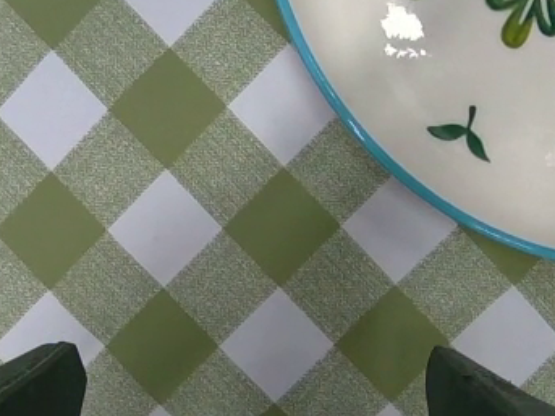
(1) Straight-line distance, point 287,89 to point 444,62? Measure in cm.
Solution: about 4.4 centimetres
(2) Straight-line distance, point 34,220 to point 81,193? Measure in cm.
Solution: about 1.6 centimetres
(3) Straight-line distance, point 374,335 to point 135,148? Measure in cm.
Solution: about 8.9 centimetres
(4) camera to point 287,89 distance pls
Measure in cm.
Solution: about 18.7 centimetres
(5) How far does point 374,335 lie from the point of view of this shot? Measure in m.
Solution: about 0.184 metres
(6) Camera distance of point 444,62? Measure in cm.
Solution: about 17.9 centimetres
